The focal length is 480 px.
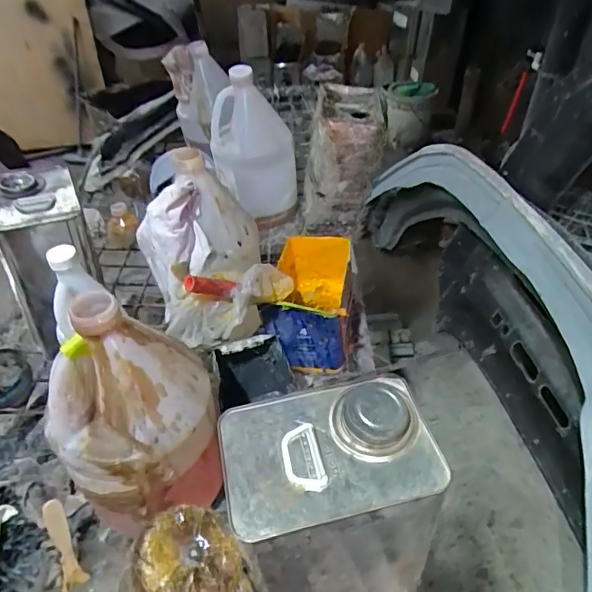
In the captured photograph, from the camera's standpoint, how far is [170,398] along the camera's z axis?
42.6 cm

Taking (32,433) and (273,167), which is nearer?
(32,433)

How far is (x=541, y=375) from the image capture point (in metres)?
1.33

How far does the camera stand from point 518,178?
1560mm

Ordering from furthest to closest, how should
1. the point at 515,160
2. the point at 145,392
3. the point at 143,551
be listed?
the point at 515,160 > the point at 145,392 > the point at 143,551

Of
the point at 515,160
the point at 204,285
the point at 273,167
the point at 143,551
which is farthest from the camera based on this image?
the point at 515,160

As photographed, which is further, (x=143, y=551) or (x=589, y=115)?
(x=589, y=115)

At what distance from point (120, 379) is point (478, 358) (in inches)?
56.96

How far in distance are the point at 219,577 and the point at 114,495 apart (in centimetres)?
18.3

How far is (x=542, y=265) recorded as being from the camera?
4.054 feet

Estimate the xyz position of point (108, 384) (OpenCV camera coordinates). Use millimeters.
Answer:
(-160, 75, 405)

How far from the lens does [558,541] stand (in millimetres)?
1243

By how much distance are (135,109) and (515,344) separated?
4.177 ft

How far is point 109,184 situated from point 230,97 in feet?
1.43

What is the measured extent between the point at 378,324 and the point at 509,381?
0.53 meters

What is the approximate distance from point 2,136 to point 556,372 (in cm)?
237.7

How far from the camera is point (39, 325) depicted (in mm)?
1847

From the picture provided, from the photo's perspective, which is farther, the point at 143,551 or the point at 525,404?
the point at 525,404

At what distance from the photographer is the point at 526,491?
1355 mm

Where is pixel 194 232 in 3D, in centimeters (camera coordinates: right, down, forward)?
(-13.2, -8.2, 61.8)

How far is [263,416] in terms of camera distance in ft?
1.24

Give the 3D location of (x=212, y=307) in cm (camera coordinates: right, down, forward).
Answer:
(-10.5, 1.4, 59.5)

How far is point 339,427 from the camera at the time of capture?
1.211 feet
